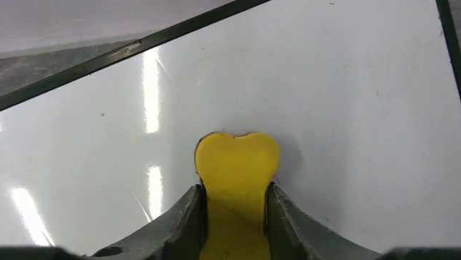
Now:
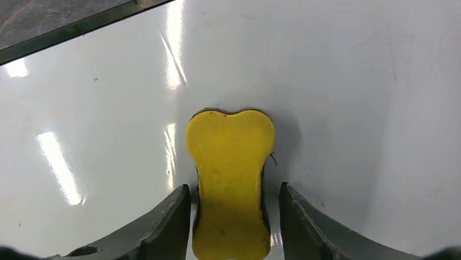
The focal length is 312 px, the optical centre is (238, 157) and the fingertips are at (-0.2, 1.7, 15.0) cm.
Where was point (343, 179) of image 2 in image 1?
[344, 193]
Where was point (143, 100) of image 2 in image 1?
[148, 131]
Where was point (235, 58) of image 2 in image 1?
[233, 86]
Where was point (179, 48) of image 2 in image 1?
[181, 80]
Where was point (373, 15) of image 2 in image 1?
[352, 42]
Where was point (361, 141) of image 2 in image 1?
[357, 155]
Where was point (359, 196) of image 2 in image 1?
[360, 207]
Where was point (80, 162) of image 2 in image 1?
[84, 197]
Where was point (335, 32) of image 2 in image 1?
[321, 58]
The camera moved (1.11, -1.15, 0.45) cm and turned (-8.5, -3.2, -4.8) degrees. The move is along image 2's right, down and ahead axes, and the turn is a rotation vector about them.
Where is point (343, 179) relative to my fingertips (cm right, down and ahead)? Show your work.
Same point in image 1: (344, 193)
Lens distortion: small
Without the rotation = (344, 193) rotated by (8.5, 3.2, 4.8) degrees = (361, 156)
Parallax in y = 156 - 179 = -23 px
Pixels from centre = 156 - 157 = -1 px
Depth = (focal length * move down - pixels from centre * move ahead) / parallax = (312 * (-1.15) - (-1) * 0.45) / (-23) = (-358.8 - (-0.45)) / (-23) = -358.35 / (-23) = 15.6 cm
Right of the camera = (x - centre x) * depth / focal length = (343 - 238) * 15.6 / 312 = 5.2 cm
Down from the camera = (y - centre y) * depth / focal length = (179 - 157) * 15.6 / 312 = 1.1 cm
From the fingertips = (right, down, depth) - fingertips = (5.2, 1.1, 15.6) - (-0.2, 1.7, 15.0) = (5.4, -0.6, 0.6) cm
Is that point where the fingertips would close? no
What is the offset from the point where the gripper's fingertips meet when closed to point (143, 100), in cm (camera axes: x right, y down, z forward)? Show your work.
Same point in image 1: (148, 131)
Lens distortion: small
Without the rotation = (148, 131) rotated by (8.5, 3.2, 4.8) degrees = (169, 77)
Parallax in x = 169 - 143 = 26 px
Pixels from centre = 169 - 238 = -69 px
Depth = (focal length * move right - pixels from centre * move ahead) / parallax = (312 * 1.11 - (-69) * 0.45) / 26 = (346.32 - (-31.05)) / 26 = 377.37 / 26 = 14.5 cm
Right of the camera = (x - centre x) * depth / focal length = (143 - 238) * 14.5 / 312 = -4.4 cm
Down from the camera = (y - centre y) * depth / focal length = (100 - 157) * 14.5 / 312 = -2.6 cm
From the fingertips = (right, down, depth) - fingertips = (-4.4, -2.6, 14.5) - (-0.2, 1.7, 15.0) = (-4.2, -4.3, -0.5) cm
Is that point where the fingertips would close? no
